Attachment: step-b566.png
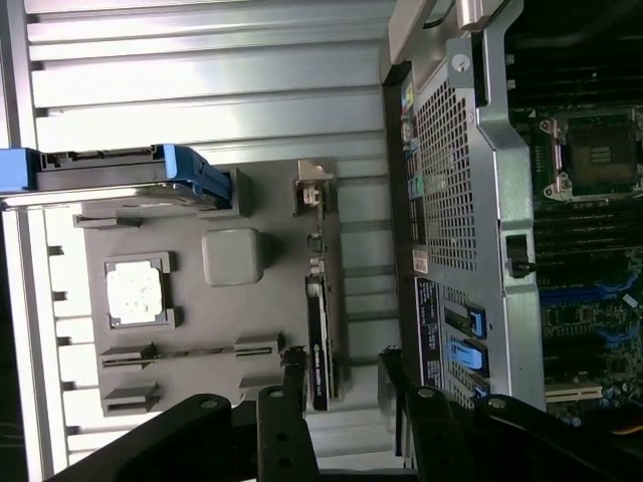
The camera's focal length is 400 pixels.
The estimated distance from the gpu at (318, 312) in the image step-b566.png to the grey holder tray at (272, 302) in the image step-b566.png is 9 centimetres.
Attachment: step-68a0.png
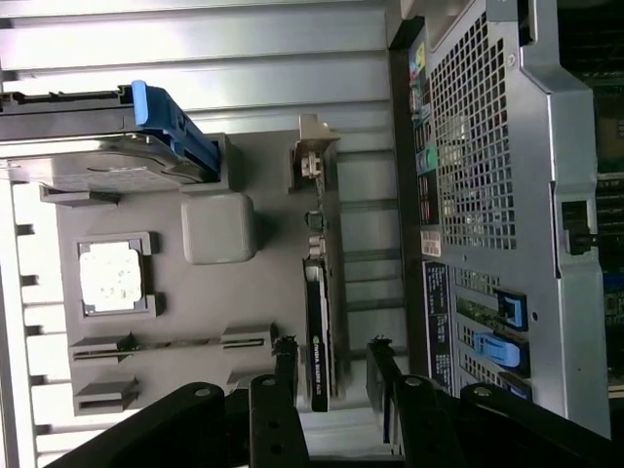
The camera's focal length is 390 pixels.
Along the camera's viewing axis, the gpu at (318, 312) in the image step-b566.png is 27 centimetres out.
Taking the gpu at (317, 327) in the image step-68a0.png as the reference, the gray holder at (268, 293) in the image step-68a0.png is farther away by 7 centimetres.
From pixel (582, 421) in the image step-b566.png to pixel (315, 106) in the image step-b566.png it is 36 centimetres.
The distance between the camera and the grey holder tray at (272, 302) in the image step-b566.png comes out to 34 centimetres.
